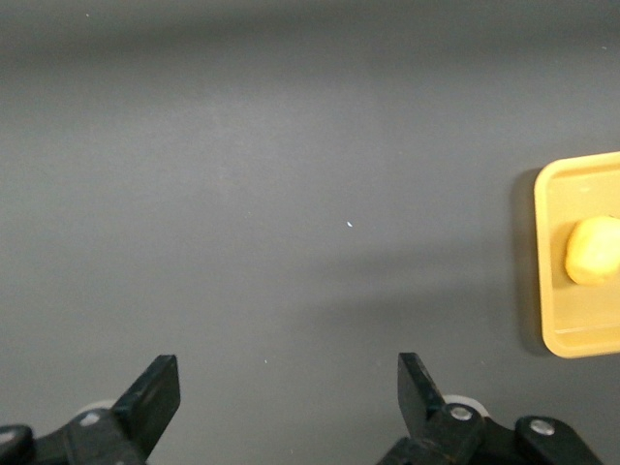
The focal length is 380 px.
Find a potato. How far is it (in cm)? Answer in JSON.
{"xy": [592, 249], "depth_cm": 46.3}
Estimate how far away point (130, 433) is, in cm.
11.4
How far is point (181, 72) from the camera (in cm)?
48.0
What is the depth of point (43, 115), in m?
0.487
